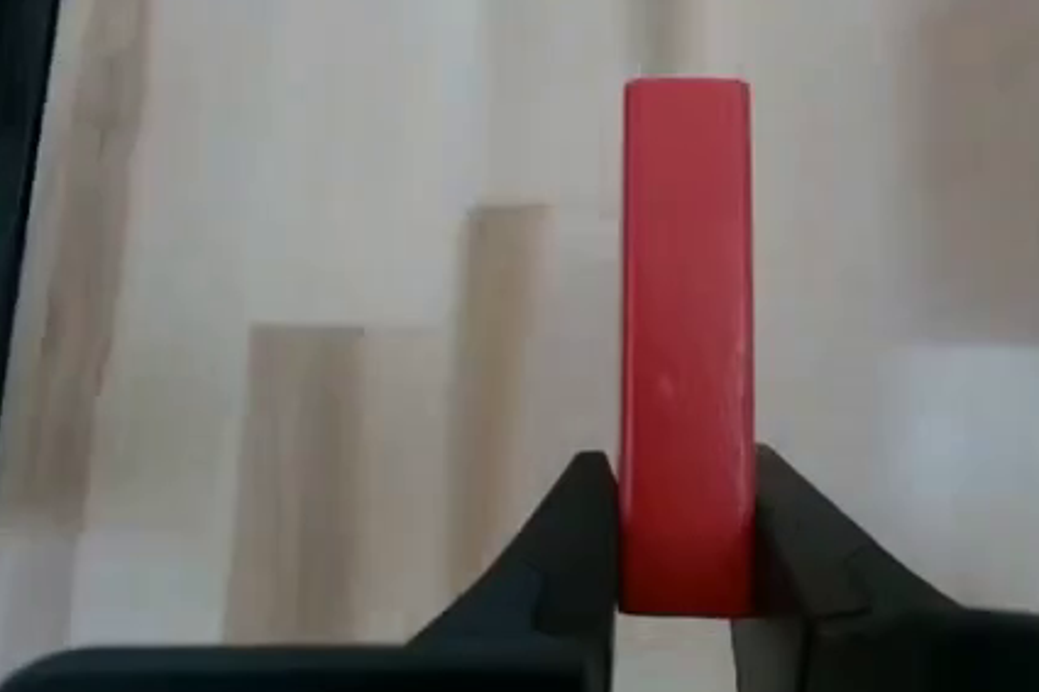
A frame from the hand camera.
Prompt: Camera distance of the red block at (688, 434)?
Response: Around 8 centimetres.

Prompt: How long is the red block at (688, 434) please?
Response: I'd put the red block at (688, 434) at 6 centimetres.

